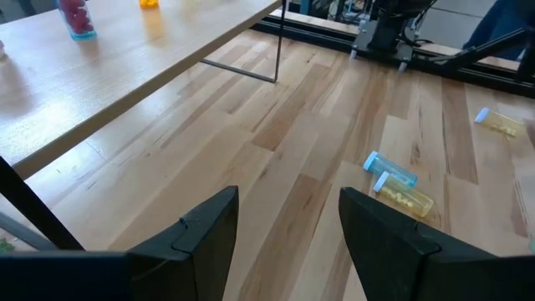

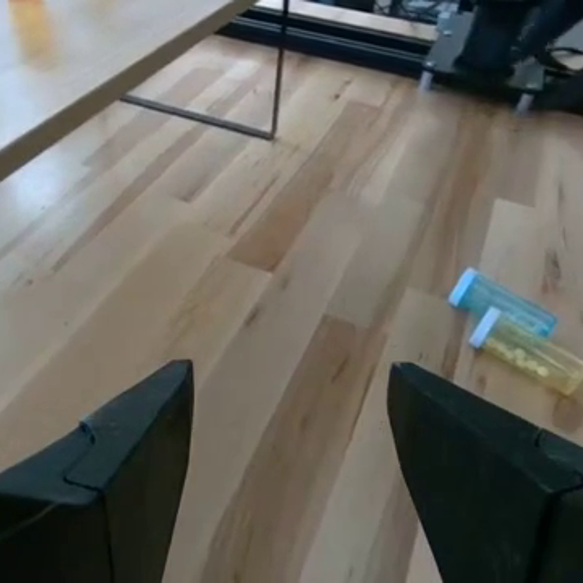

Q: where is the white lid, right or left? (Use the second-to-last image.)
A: right
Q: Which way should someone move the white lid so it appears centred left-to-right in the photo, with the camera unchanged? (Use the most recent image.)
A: left
